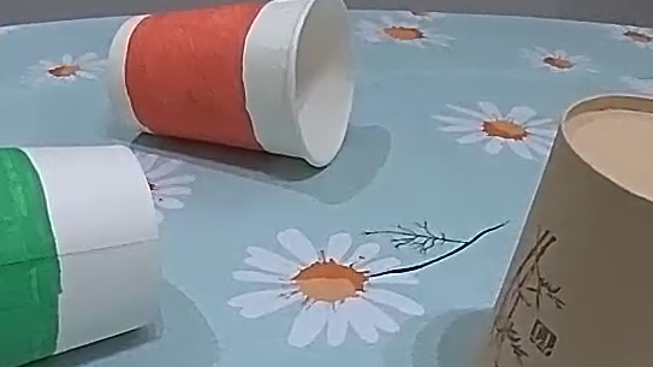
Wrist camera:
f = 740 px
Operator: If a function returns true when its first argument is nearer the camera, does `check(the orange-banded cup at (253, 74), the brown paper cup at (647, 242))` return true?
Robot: No.
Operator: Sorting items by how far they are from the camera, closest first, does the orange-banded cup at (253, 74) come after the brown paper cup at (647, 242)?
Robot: Yes.
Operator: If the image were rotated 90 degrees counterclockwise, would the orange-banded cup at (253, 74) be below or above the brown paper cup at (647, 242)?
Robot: Below.
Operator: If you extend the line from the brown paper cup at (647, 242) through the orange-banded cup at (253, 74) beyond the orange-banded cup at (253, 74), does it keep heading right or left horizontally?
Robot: Left.
